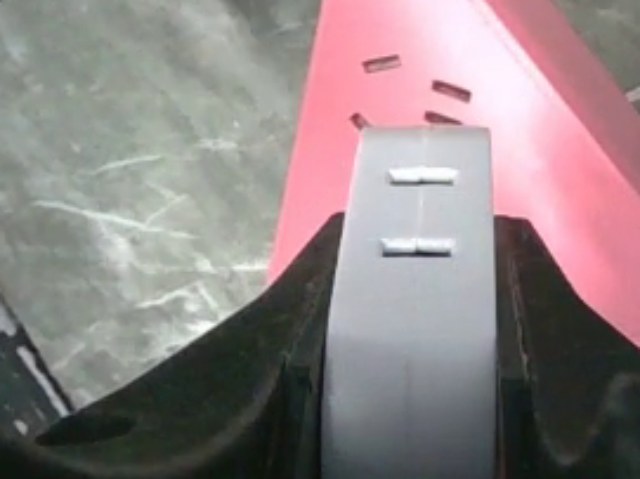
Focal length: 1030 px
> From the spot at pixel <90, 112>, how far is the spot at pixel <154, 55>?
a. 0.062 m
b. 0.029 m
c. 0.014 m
b. 0.029 m
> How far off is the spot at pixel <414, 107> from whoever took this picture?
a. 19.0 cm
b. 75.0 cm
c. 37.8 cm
a. 19.0 cm
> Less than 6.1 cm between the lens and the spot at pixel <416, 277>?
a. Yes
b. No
b. No
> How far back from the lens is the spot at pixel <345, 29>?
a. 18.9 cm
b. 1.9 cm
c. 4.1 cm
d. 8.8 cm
a. 18.9 cm
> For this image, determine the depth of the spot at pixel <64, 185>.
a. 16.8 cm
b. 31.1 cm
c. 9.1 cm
b. 31.1 cm
